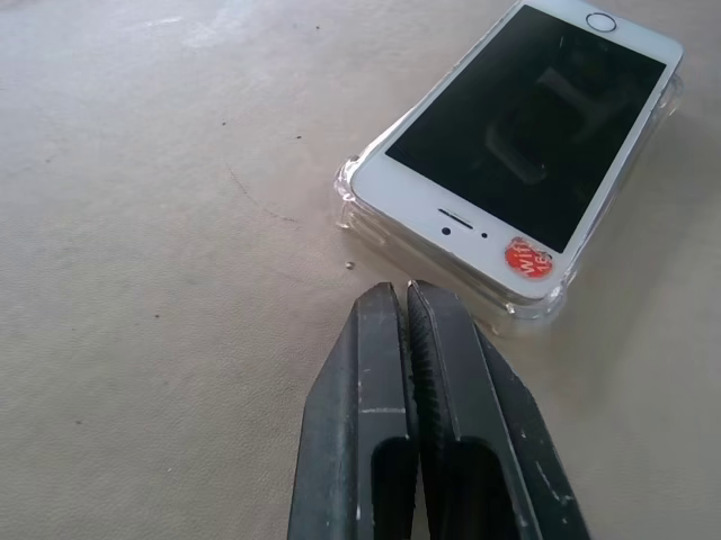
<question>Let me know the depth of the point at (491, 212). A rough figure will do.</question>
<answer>11 cm</answer>
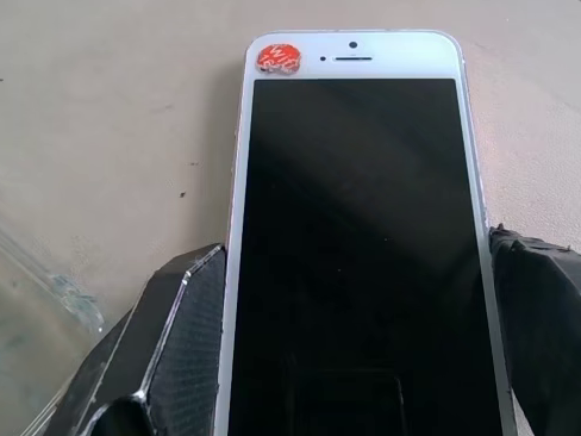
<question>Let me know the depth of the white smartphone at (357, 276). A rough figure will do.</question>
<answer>9 cm</answer>
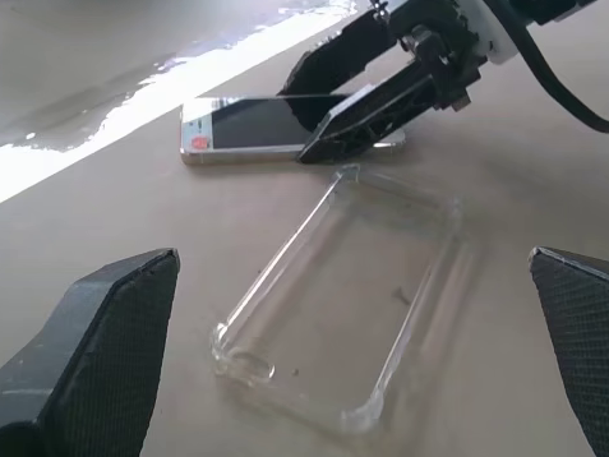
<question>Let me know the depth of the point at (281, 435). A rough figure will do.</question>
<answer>15 cm</answer>
